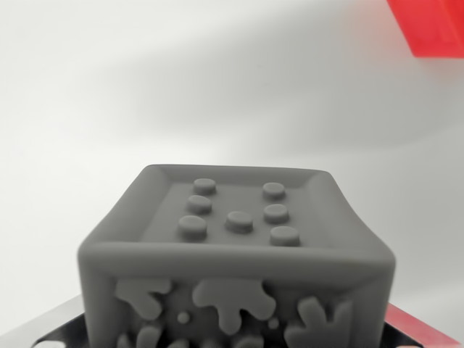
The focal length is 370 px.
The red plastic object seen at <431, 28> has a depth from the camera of 181mm.
